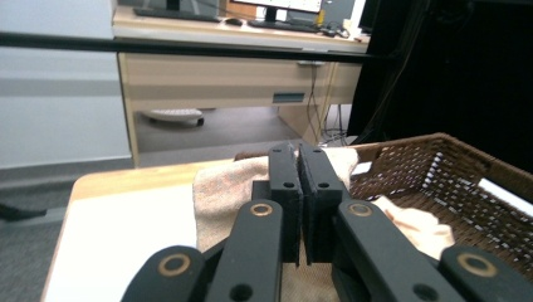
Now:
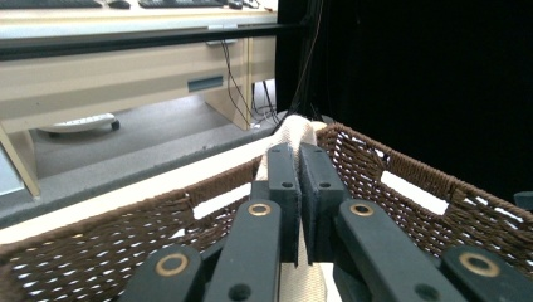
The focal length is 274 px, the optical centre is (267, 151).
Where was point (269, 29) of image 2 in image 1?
[357, 57]
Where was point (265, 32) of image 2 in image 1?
[353, 59]
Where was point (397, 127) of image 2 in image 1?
hidden
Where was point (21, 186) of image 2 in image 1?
[130, 155]
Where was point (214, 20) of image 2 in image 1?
[308, 44]
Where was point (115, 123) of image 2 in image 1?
[200, 120]
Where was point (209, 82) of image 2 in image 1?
[291, 97]
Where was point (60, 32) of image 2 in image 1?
[190, 38]
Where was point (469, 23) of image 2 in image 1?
out of view
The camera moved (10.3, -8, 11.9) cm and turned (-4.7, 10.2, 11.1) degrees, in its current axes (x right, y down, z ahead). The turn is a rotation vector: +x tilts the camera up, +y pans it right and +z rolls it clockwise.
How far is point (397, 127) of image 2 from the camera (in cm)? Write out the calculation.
Match in image 1: hidden, so can't triangulate
Depth ~ 130.9 cm
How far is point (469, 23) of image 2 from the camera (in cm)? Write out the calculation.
Match in image 1: out of view, so can't triangulate
Depth ~ 96.8 cm
